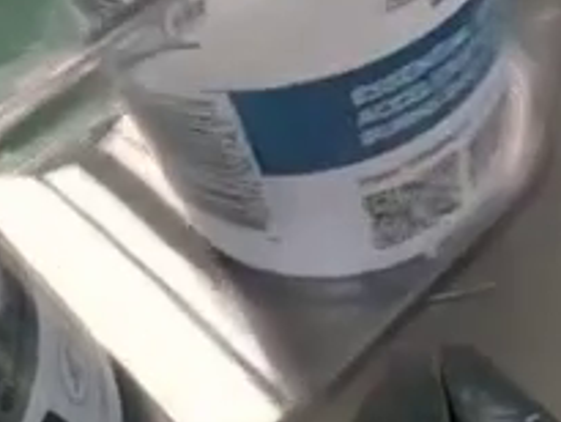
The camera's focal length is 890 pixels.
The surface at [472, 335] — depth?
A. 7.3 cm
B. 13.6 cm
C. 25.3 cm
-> B.
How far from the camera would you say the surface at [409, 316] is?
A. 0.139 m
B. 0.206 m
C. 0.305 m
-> A.
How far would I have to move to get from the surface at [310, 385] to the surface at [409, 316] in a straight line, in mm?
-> 19 mm
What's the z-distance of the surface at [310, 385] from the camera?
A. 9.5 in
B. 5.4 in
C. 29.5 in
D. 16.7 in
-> B.
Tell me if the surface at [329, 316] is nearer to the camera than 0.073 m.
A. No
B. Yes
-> A.
